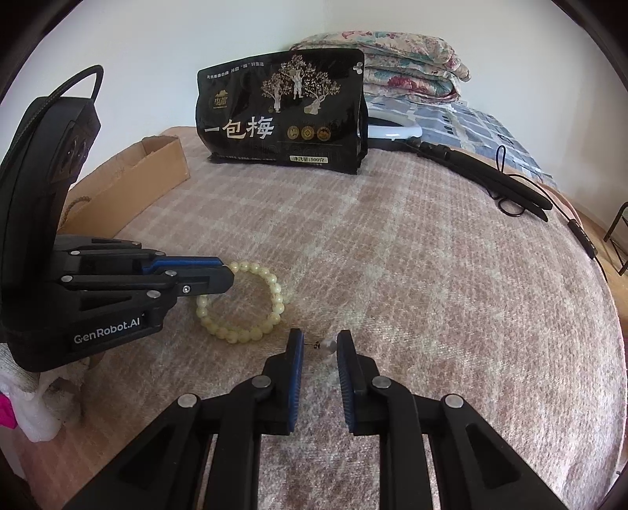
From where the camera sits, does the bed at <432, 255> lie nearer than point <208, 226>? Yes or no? Yes.
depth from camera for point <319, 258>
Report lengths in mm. 174 millimeters.
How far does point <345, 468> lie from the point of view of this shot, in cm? 8.7 centimeters.
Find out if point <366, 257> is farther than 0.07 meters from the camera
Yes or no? Yes.
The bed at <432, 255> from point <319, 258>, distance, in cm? 8.8 centimeters.
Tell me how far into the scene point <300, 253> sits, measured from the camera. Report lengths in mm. 179 millimeters.
